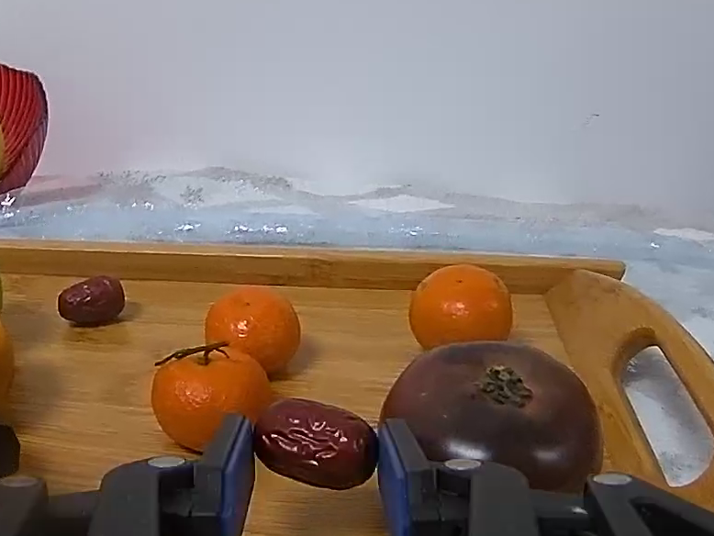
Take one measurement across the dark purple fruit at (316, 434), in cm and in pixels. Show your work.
Real size ≈ 1.7 cm
Endpoints: (304, 483), (325, 404)
Apparent size = √((325 - 304)² + (483 - 404)²) = 82 px
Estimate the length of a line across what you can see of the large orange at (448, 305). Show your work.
Real size ≈ 4.0 cm
Endpoints: (409, 310), (510, 298)
Apparent size = √((510 - 409)² + (310 - 298)²) = 102 px
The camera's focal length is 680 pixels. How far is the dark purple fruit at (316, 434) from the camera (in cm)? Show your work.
Distance from the camera = focal length × real size / apparent size = 680 × 1.7 / 82 = 14.1 cm
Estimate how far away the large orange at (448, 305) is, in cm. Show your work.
Distance from the camera = focal length × real size / apparent size = 680 × 4.0 / 102 = 26.7 cm
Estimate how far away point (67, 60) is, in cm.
64.5
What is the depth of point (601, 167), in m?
0.61
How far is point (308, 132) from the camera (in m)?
0.64
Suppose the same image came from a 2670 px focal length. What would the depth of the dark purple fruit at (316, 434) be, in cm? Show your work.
Distance from the camera = focal length × real size / apparent size = 2670 × 1.7 / 82 = 55.4 cm
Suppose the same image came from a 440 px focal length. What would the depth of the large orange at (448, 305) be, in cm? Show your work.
Distance from the camera = focal length × real size / apparent size = 440 × 4.0 / 102 = 17.3 cm
